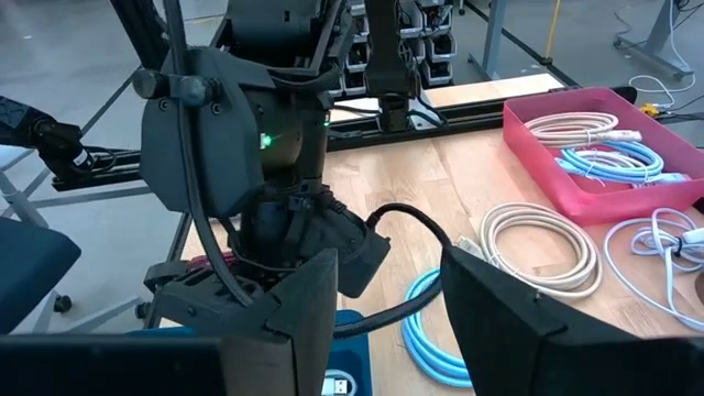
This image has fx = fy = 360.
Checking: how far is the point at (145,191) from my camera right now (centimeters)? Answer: I'd estimate 203.7 cm.
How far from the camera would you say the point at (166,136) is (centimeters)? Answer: Roughly 16.0 cm.
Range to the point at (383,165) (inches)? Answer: Roughly 24.6 in from the viewpoint.
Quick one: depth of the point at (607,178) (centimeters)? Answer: Estimated at 49.4 cm.
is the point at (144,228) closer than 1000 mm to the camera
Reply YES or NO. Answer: NO
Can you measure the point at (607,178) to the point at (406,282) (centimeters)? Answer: 32.1 cm
